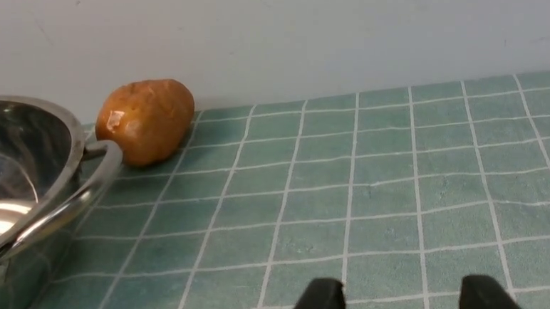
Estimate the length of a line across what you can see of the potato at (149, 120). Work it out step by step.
Physical size ~ 6.2 cm
Opposite edges: (115, 89), (179, 147)
Apparent size = sqrt((179 - 115)**2 + (147 - 89)**2) = 86 px
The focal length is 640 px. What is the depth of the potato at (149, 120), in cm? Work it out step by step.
Distance = focal length * physical size / apparent size = 640 * 6.2 / 86 = 46.1 cm
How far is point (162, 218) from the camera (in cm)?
43.0
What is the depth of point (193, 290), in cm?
36.3
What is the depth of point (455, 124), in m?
0.489
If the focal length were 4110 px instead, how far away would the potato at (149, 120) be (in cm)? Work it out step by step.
Distance = focal length * physical size / apparent size = 4110 * 6.2 / 86 = 296.3 cm
